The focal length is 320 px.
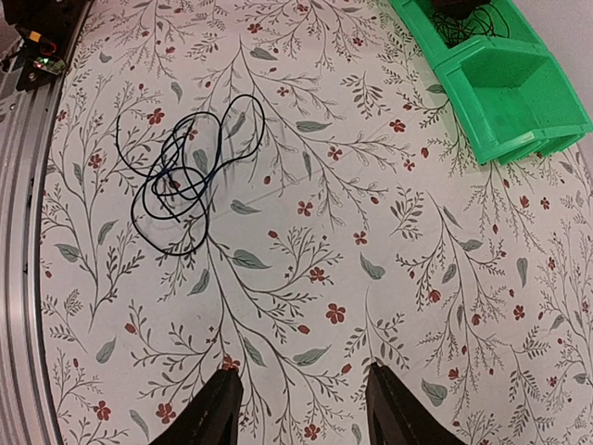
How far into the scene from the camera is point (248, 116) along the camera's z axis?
0.296m

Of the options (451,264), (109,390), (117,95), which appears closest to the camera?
(109,390)

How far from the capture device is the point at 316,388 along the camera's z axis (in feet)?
0.763

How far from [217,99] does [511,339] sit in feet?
1.278

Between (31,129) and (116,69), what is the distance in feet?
0.416

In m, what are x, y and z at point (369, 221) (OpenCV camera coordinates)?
(0.064, 0.001, 0.276)

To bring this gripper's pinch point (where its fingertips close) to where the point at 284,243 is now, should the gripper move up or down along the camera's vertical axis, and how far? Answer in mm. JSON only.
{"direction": "up", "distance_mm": 33}

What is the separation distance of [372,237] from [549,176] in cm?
27.4

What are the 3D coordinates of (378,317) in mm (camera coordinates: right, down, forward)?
(68, 82, 253)

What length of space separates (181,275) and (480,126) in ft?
1.042

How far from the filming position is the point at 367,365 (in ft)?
0.791

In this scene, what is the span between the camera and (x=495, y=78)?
31.8cm

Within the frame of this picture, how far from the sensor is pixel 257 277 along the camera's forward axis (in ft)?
0.834

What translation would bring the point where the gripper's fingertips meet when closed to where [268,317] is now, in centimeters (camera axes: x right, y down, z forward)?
(-2.5, 2.6, 15.3)

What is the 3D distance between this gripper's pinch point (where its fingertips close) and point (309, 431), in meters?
0.177

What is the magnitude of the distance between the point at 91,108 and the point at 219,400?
34.3 cm

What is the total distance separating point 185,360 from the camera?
0.754 feet

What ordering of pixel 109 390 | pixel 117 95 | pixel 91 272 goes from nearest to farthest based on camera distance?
1. pixel 109 390
2. pixel 91 272
3. pixel 117 95

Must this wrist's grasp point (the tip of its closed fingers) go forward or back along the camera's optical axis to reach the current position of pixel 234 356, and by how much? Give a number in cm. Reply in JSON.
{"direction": "forward", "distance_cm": 14.1}

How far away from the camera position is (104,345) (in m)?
0.224

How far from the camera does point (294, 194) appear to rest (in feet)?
0.909

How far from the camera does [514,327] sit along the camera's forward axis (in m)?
0.259

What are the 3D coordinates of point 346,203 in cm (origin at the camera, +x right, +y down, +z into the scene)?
(4.4, -1.5, 27.9)

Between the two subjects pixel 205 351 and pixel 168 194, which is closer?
pixel 205 351

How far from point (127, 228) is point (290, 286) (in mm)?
154

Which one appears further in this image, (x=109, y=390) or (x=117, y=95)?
(x=117, y=95)
